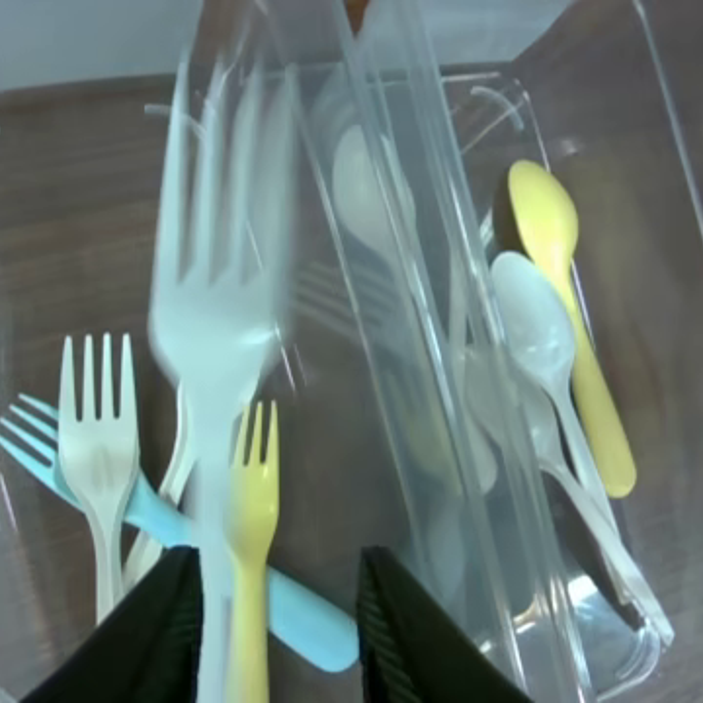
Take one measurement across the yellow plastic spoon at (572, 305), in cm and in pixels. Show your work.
Actual span ≈ 15.8 cm
Opposite edges: (530, 162), (628, 492)
Span in pixels = √((628 − 530)² + (492 − 162)²) = 344 px
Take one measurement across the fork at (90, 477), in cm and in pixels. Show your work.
Actual span ≈ 2.5 cm
Opposite edges: (61, 477), (135, 477)
Span in pixels = 135 − 61 = 74 px
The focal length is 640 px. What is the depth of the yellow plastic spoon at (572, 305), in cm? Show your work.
Depth = focal length × actual span / span in pixels = 640 × 15.8 / 344 = 29.4 cm
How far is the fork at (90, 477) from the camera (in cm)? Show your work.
Depth = focal length × actual span / span in pixels = 640 × 2.5 / 74 = 21.6 cm
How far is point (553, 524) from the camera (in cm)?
28.3
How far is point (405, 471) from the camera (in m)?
0.267
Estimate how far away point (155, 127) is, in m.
0.250
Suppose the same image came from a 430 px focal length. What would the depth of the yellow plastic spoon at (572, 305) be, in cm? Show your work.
Depth = focal length × actual span / span in pixels = 430 × 15.8 / 344 = 19.8 cm
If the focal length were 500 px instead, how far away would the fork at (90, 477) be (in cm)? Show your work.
Depth = focal length × actual span / span in pixels = 500 × 2.5 / 74 = 16.9 cm
